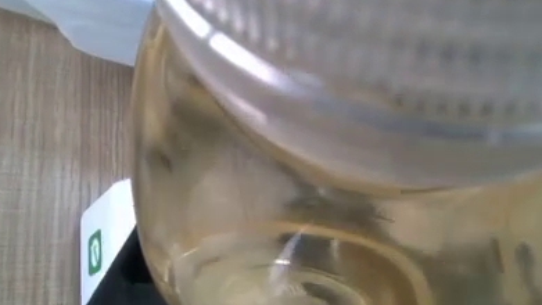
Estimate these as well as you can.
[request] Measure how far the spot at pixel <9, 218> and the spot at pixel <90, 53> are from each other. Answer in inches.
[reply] The distance is about 4.1 inches.
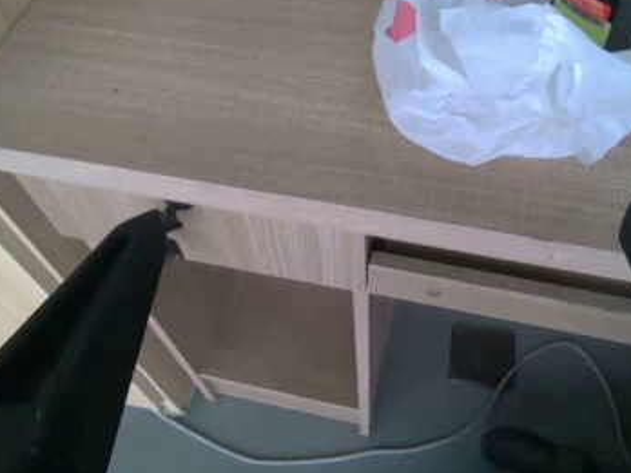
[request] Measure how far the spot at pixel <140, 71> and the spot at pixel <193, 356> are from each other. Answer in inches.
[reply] The distance is about 19.7 inches.
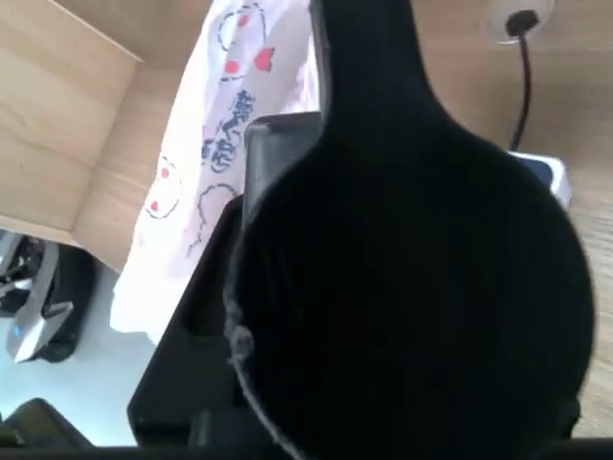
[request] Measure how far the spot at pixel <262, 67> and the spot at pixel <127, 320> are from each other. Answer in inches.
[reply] The distance is about 11.0 inches.
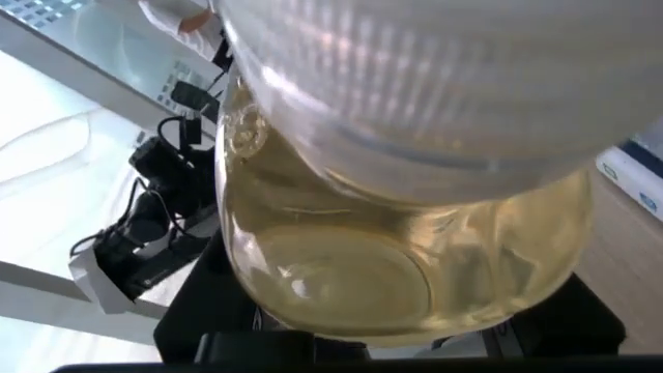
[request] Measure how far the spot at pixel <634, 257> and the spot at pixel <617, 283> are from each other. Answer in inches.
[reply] The distance is about 1.1 inches.
